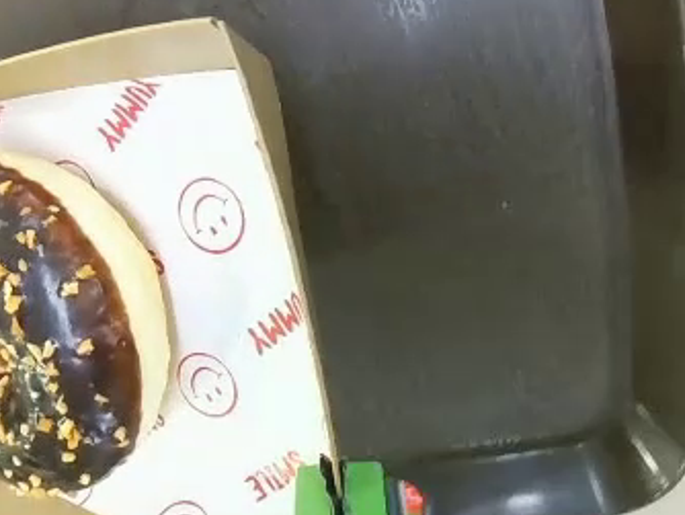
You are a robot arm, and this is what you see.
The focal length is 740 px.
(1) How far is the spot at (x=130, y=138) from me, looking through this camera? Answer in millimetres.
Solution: 152 millimetres
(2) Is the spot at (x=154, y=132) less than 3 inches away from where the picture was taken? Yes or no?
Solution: no
